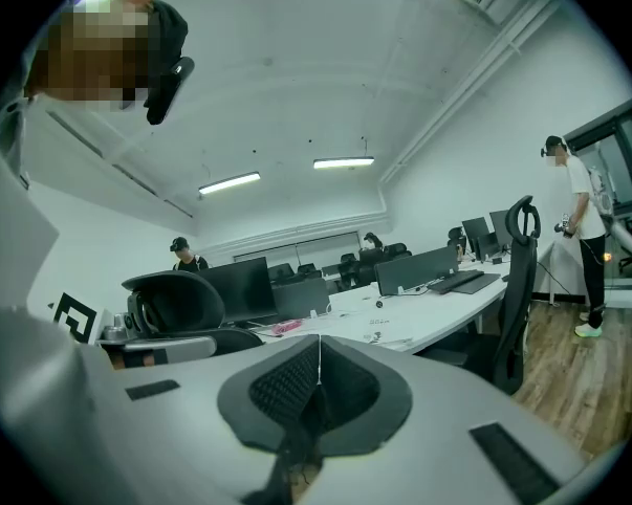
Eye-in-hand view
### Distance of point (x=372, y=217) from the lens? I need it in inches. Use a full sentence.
Along the camera's viewing axis, point (x=372, y=217) is 150.9 in out.

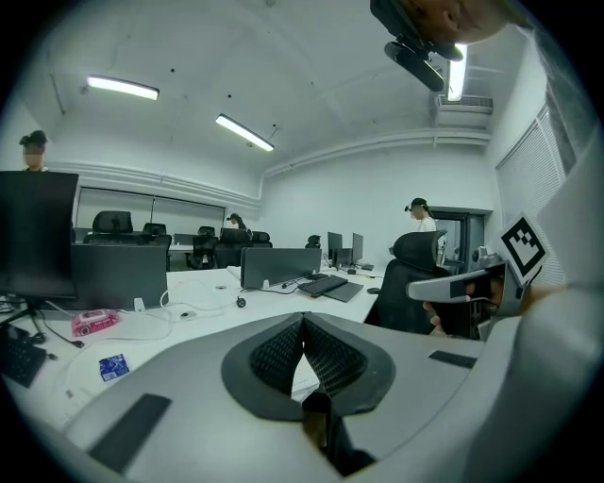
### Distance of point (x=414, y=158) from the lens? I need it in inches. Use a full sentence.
Along the camera's viewing axis, point (x=414, y=158) is 73.4 in out.

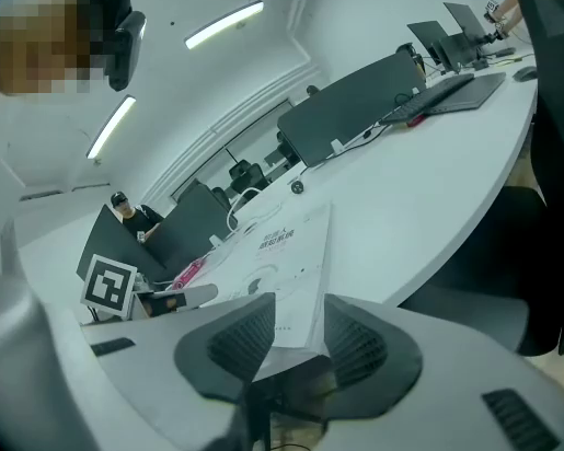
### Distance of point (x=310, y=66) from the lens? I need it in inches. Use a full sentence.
Along the camera's viewing axis, point (x=310, y=66) is 93.4 in out.

